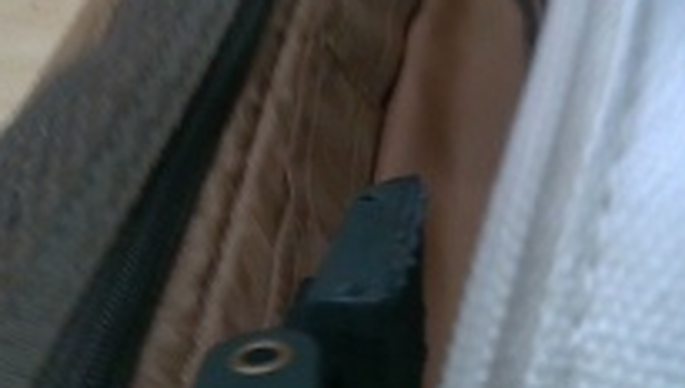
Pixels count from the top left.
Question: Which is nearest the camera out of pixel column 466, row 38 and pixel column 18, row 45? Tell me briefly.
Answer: The nearer one is pixel column 466, row 38.

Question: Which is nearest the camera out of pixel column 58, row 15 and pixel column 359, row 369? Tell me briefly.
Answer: The nearer one is pixel column 359, row 369.

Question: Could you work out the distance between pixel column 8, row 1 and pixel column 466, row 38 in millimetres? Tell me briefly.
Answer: They're about 177 millimetres apart.

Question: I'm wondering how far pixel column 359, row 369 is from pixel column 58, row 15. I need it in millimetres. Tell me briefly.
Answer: About 228 millimetres apart.

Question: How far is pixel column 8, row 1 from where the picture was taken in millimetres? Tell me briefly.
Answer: Somewhere near 283 millimetres.

